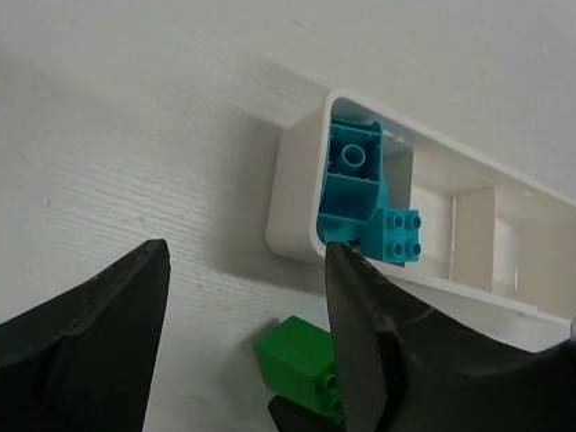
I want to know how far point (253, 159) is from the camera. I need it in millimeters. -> Point (253, 159) sits about 334 millimeters away.
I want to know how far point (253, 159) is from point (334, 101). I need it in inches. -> approx 2.6 inches
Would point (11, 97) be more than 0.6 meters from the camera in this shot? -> No.
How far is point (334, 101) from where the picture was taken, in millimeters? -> Approximately 301 millimeters.
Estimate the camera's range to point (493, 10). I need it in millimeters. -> About 506 millimeters from the camera.
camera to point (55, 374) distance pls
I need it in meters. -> Looks like 0.073 meters.
